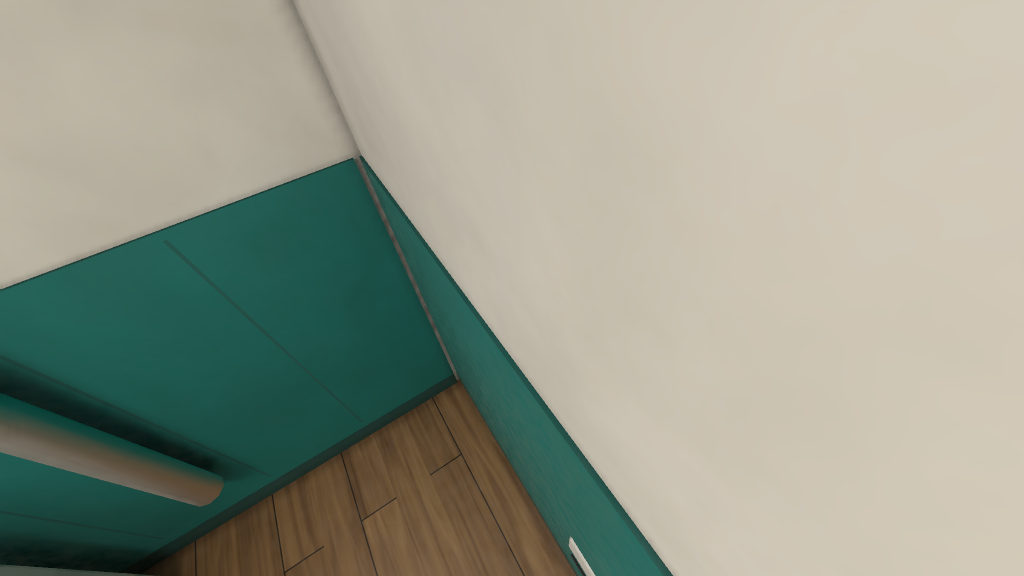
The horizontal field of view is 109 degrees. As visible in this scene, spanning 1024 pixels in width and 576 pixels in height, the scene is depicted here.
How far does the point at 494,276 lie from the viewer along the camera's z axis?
1.160 ft

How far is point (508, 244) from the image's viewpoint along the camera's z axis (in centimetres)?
27.7

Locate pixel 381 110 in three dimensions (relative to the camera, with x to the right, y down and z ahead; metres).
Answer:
(-0.156, -0.212, 0.439)

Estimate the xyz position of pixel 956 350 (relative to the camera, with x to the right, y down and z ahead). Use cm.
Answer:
(9.0, 1.3, 7.5)

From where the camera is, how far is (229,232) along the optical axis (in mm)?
799

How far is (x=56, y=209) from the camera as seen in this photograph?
638mm

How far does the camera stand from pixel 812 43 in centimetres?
7.2

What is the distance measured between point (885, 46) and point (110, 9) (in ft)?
2.911

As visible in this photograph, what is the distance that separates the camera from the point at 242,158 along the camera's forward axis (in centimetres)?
73.7

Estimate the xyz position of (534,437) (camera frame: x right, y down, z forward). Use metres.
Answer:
(0.035, 0.231, 0.570)

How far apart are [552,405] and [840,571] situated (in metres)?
0.276

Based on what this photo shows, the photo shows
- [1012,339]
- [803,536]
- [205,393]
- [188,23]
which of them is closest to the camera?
[1012,339]

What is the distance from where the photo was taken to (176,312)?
2.760 feet

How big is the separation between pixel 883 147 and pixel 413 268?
3.290ft

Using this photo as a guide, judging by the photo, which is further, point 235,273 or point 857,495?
point 235,273

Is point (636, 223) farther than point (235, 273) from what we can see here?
No

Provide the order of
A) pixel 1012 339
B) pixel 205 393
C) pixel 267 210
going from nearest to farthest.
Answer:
pixel 1012 339 → pixel 267 210 → pixel 205 393

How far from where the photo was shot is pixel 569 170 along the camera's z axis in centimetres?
16.2

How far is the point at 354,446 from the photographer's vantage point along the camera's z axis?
1.543m

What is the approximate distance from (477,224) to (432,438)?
142.2 centimetres

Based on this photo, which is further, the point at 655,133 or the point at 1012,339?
the point at 655,133

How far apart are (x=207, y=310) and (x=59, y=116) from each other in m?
0.441

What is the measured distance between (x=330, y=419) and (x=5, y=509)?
0.739m
